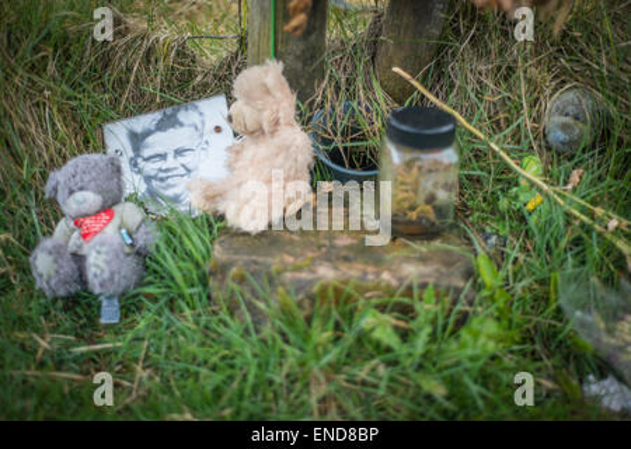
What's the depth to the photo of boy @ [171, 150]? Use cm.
90.5 centimeters or so.
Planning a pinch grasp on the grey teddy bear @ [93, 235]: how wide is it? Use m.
I'd estimate 0.128 meters.
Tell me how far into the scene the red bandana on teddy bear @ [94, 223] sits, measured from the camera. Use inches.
Looks like 28.7 inches.
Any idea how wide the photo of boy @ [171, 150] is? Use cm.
Approximately 15.9 centimeters.
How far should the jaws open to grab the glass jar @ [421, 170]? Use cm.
It's about 8.8 centimeters across.
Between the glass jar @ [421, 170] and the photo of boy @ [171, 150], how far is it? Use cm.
Roughly 36.7 centimeters in a straight line.
